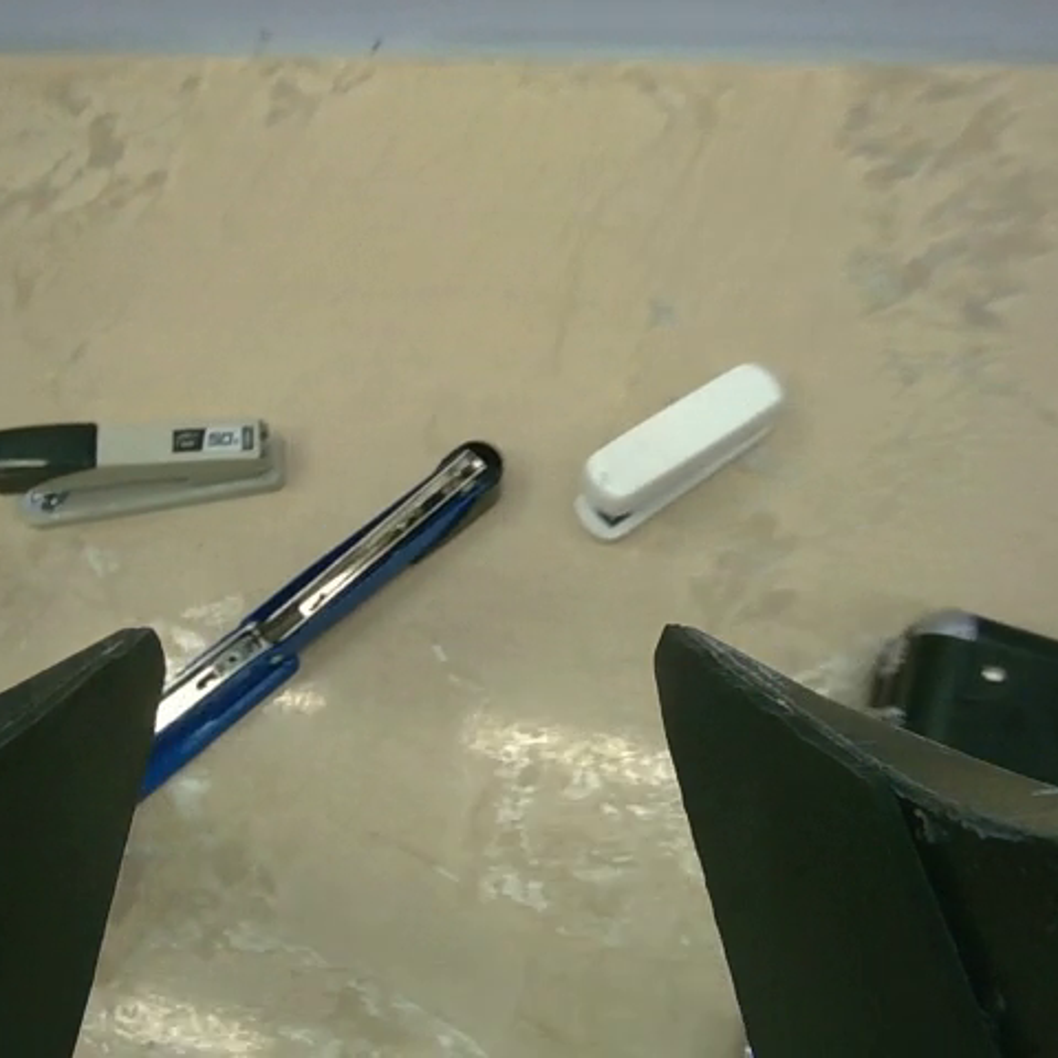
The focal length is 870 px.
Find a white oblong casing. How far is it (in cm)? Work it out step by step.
Position in the image: (664, 457)
Edge pixels: (578, 516), (775, 379)
Span in the image = √((775 - 578)² + (516 - 379)²) = 240 px
True span ≈ 10.9 cm
Depth = focal length × true span / span in the image = 870 × 10.9 / 240 = 39.5 cm
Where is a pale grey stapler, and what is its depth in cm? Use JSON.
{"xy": [80, 472], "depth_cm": 42.8}
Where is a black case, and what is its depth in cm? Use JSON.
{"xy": [1010, 695], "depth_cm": 31.2}
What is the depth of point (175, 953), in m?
0.388
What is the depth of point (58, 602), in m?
0.457
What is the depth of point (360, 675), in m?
0.418
